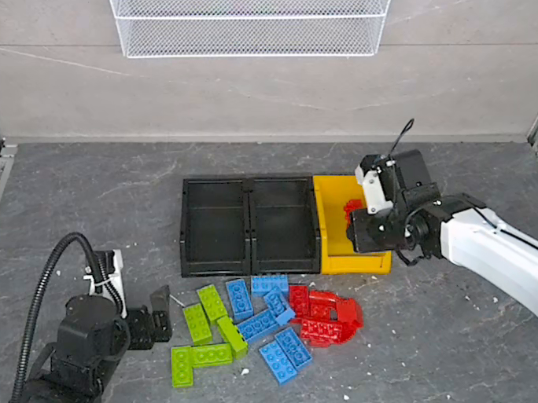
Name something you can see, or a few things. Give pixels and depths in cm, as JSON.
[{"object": "green lego brick", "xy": [212, 304], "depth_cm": 96.3}, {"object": "white wire basket", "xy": [339, 12], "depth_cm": 95.8}]
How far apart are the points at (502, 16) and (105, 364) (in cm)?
90.3
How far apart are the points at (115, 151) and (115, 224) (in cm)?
19.6
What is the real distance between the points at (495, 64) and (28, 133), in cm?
97.8
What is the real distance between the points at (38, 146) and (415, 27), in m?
0.805
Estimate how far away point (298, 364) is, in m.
0.892
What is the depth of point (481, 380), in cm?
90.2
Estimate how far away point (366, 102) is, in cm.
120.2
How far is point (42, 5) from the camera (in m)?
1.020
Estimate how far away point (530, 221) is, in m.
1.104
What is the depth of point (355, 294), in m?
0.999
